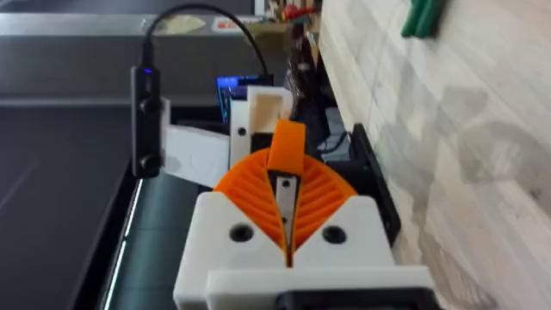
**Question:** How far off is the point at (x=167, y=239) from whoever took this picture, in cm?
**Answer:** 336.2

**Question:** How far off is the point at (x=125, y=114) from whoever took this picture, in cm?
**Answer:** 250.7

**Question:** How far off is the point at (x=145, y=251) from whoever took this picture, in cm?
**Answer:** 327.4

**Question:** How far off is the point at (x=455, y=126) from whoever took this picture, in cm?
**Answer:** 26.6

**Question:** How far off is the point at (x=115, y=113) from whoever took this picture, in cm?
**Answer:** 249.9

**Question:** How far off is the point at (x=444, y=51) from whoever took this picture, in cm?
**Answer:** 27.8

